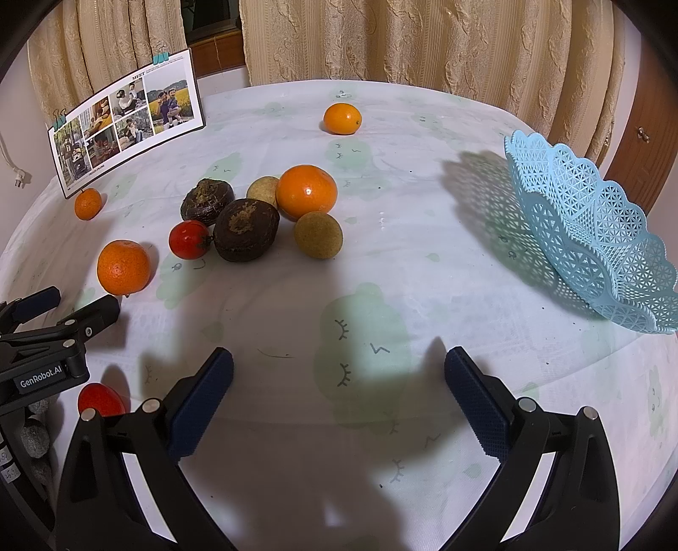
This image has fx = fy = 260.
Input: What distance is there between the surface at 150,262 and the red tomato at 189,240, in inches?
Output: Approximately 1.4 in
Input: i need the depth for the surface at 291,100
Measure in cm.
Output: Approximately 34.0 cm
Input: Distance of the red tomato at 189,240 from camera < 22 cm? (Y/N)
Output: Y
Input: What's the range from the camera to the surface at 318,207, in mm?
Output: Approximately 147 mm
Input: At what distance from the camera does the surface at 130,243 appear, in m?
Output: Approximately 0.125 m
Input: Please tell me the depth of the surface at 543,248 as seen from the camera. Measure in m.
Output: Approximately 0.130 m
